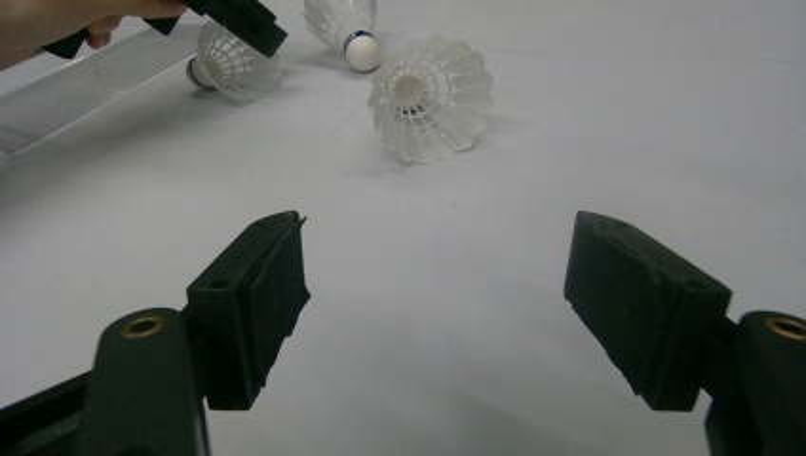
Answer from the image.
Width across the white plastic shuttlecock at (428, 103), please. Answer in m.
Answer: The width of the white plastic shuttlecock at (428, 103) is 0.064 m.
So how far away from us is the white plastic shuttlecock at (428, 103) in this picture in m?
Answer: Measured from the camera, the white plastic shuttlecock at (428, 103) is 0.223 m away.
